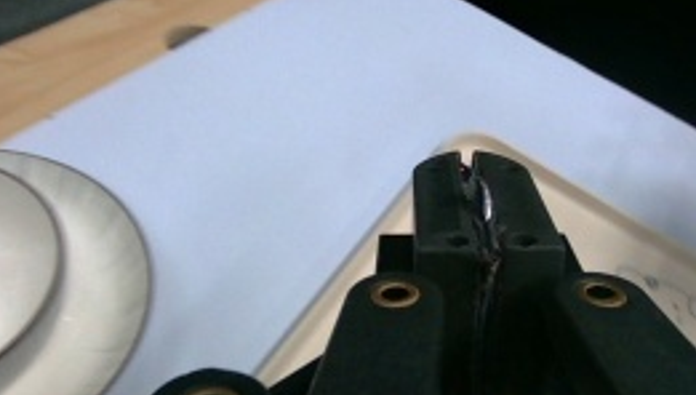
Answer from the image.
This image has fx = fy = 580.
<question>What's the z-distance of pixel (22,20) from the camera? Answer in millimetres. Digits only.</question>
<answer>1385</answer>
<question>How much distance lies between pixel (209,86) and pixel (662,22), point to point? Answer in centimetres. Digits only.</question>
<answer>78</answer>
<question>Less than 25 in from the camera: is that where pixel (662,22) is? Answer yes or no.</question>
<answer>no</answer>
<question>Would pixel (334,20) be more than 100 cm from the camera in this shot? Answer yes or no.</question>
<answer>no</answer>
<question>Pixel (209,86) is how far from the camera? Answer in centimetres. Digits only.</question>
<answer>45</answer>
